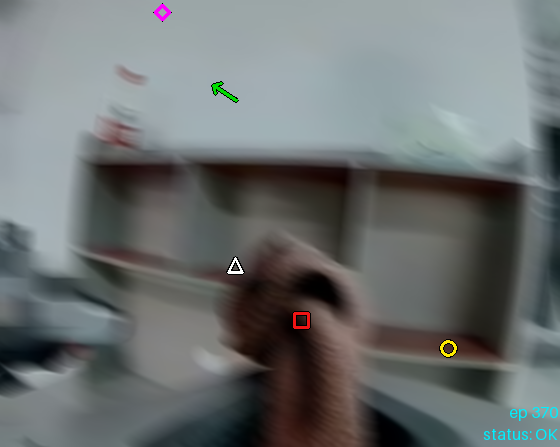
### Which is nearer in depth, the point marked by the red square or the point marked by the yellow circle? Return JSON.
{"value": "point marked by the red square"}

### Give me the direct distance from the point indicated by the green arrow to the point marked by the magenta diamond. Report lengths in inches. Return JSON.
{"value_in": 14.8}

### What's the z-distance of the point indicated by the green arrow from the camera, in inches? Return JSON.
{"value_in": 25.4}

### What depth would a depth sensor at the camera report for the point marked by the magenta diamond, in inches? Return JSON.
{"value_in": 28.6}

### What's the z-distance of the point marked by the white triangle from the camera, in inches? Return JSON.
{"value_in": 24.0}

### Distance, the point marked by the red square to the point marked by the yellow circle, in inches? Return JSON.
{"value_in": 16.5}

